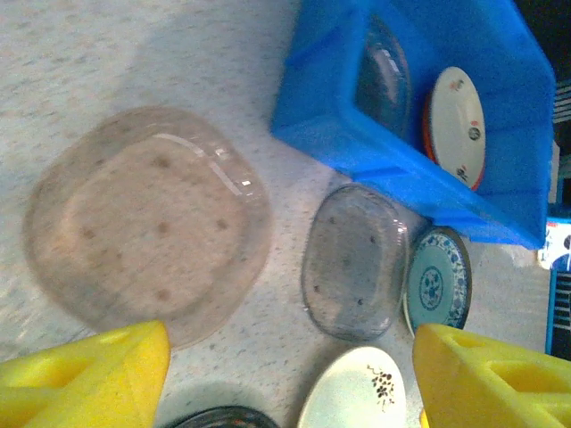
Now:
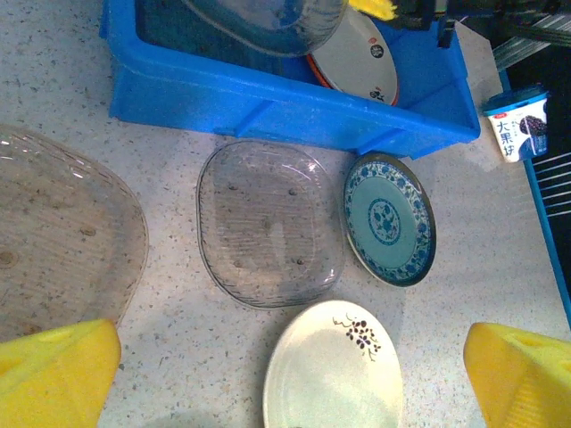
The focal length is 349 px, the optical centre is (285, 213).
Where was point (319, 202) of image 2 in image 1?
[389, 255]
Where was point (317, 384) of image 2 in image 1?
[339, 412]
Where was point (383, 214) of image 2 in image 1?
[432, 281]
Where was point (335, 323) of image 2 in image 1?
[367, 367]
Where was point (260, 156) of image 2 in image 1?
[361, 201]
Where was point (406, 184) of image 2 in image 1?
[458, 261]
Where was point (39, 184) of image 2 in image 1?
[203, 172]
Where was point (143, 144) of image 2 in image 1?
[281, 161]
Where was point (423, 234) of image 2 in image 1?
[456, 309]
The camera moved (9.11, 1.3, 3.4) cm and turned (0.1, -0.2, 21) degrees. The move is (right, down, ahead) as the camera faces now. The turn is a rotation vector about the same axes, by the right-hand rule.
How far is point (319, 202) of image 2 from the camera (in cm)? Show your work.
In image 1: (389, 255)
Lens distortion: small
With the camera's turn undone = (389, 255) rotated by (-0.1, 0.2, -21) degrees = (399, 215)
Parallax in x = 399 − 319 = 80 px
Pixels from centre = 399 − 285 = 114 px
Depth = (focal length × move right − pixels from centre × move ahead) / parallax = (349 × 9.11 − 114 × 3.4) / 80 = (3179.39 − 387.6) / 80 = 2791.79 / 80 = 34.9 cm
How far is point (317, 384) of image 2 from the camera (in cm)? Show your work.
In image 1: (339, 412)
Lens distortion: small
With the camera's turn undone = (339, 412) rotated by (-0.1, 0.2, -21) degrees = (408, 380)
Parallax in x = 408 − 317 = 91 px
Pixels from centre = 408 − 285 = 123 px
Depth = (focal length × move right − pixels from centre × move ahead) / parallax = (349 × 9.11 − 123 × 3.4) / 91 = (3179.39 − 418.2) / 91 = 2761.19 / 91 = 30.3 cm
